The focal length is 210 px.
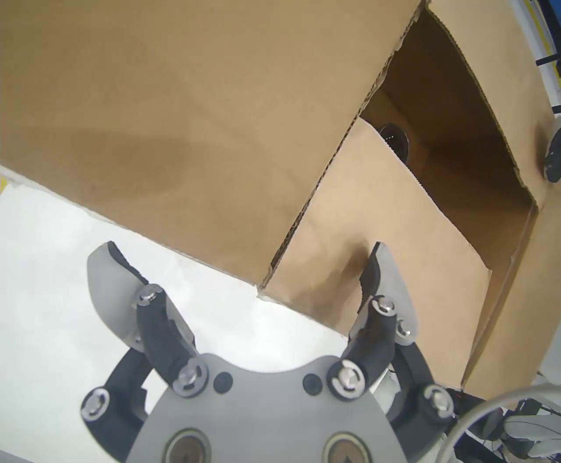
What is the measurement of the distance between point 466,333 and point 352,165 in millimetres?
187

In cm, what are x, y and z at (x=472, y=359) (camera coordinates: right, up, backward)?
(18.4, -11.2, -17.3)

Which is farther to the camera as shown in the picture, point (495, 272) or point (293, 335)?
point (293, 335)

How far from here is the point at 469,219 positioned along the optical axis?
0.234m

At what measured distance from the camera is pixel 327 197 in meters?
0.106

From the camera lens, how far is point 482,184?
0.237 m

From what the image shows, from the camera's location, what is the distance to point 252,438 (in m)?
0.045

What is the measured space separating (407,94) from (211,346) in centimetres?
42.7

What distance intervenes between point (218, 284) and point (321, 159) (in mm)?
206

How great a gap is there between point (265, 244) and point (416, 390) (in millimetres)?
72

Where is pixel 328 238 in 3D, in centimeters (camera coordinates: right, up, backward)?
(3.1, -0.2, -10.8)

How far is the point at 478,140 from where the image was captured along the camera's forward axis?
0.868ft

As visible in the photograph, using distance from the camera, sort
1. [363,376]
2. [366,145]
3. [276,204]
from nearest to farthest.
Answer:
[363,376] → [276,204] → [366,145]

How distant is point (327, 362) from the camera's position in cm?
6.2

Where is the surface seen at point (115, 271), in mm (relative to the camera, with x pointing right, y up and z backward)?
(-64, -15, -86)

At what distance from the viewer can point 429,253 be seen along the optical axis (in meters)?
0.146

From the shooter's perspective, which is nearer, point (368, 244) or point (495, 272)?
point (368, 244)

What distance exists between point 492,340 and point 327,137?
0.780 feet

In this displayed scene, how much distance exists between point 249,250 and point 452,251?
171 mm

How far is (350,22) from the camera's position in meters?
0.079

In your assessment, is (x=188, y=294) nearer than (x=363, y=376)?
No

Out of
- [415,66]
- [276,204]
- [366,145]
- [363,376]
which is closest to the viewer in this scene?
[363,376]

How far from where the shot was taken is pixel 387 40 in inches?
3.44
